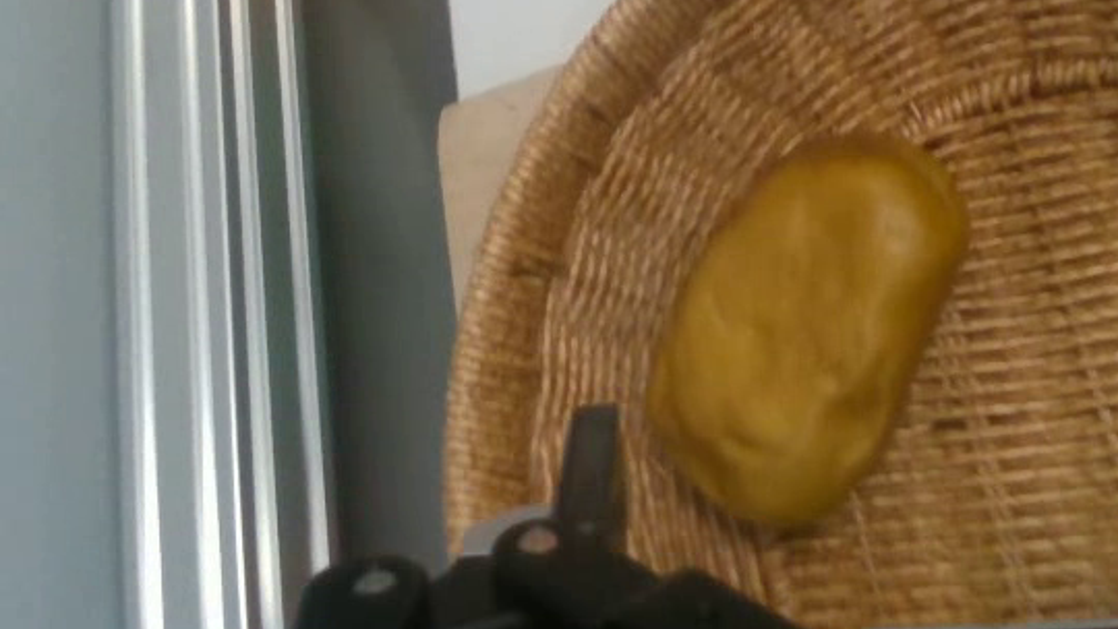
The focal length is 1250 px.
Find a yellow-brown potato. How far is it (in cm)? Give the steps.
Location: (812, 298)
Edges: (724, 505), (879, 139)
Size in the image = sqrt((879 - 724)^2 + (505 - 139)^2) = 397 px
Physical size: about 8.8 cm
Distance = focal length * physical size / size in the image = 1250 * 8.8 / 397 = 27.7 cm
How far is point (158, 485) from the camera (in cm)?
49.3
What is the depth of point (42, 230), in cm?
51.4
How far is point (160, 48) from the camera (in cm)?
55.4
